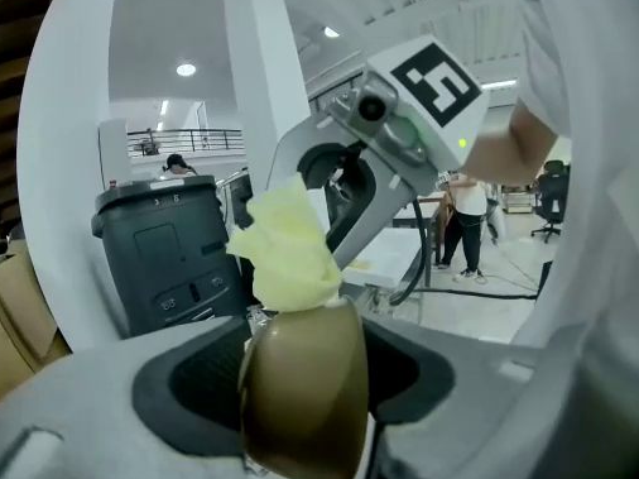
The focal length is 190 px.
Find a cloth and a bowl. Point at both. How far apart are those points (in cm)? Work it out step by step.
Cloth: pixel (288, 253), depth ≈ 8.4 cm
Bowl: pixel (299, 393), depth ≈ 7.3 cm
Gap in the image plane ≈ 6.8 cm
Depth gap = 8.4 - 7.3 = 1.1 cm
Straight-line distance = √(gap in the image plane² + depth gap²) = √(6.8² + 1.1²) = 6.9 cm
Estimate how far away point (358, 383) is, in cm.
7.6
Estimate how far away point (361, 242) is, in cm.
12.2
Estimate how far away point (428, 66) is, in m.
0.09
